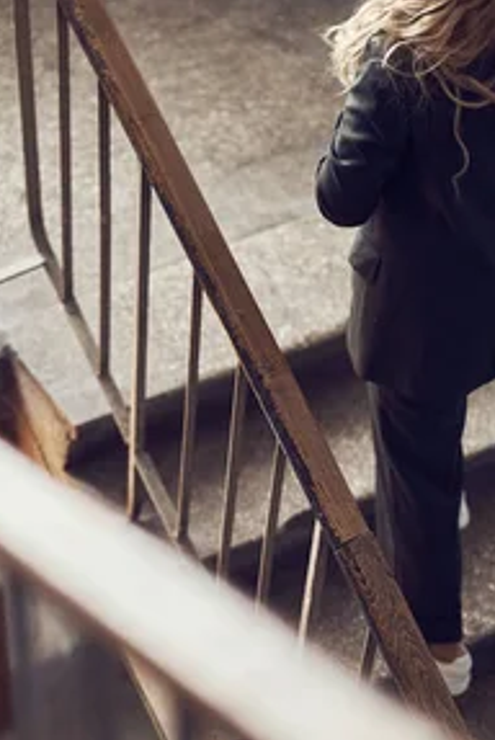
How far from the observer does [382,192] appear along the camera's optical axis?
3440 millimetres

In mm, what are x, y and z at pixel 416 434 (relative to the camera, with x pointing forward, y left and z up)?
(3820, -320, -122)

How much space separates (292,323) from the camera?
4.71 metres

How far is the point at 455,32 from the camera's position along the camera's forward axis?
3174 millimetres

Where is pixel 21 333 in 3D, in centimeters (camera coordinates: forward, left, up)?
(462, 52, 8)

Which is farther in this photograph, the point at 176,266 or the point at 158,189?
the point at 176,266

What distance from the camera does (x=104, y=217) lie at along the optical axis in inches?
152

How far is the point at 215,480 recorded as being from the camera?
455cm

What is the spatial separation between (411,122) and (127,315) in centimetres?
152

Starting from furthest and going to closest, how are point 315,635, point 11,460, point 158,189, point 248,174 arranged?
1. point 248,174
2. point 315,635
3. point 158,189
4. point 11,460

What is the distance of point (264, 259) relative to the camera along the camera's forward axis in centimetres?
486

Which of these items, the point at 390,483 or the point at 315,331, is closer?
the point at 390,483

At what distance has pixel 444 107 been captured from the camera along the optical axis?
3254mm

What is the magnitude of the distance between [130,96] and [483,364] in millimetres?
801

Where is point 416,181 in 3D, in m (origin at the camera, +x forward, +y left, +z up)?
(3.38, -0.28, 0.31)

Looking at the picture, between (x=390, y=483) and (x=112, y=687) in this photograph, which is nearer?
(x=112, y=687)

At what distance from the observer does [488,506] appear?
4776 millimetres

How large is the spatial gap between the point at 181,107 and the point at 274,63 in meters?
0.32

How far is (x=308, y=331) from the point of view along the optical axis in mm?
4697

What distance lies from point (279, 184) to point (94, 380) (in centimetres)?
84

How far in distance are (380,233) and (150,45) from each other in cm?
215

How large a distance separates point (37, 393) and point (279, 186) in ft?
3.06

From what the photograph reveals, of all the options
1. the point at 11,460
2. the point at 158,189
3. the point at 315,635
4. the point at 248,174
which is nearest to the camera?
the point at 11,460
